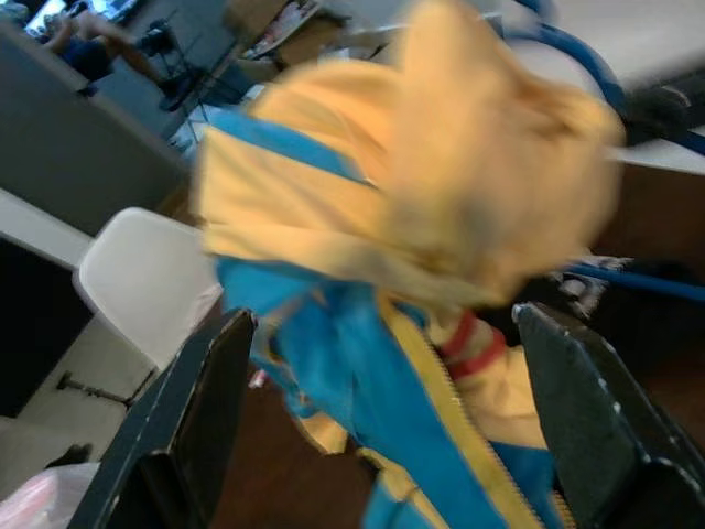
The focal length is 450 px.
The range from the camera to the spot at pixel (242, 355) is 3.9 inches.
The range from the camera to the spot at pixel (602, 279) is 13.2 inches.
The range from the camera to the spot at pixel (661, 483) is 2.4 inches.
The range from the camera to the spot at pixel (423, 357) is 8.6 inches.
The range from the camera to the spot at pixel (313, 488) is 17.1 inches.
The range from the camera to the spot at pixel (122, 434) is 2.7 inches.
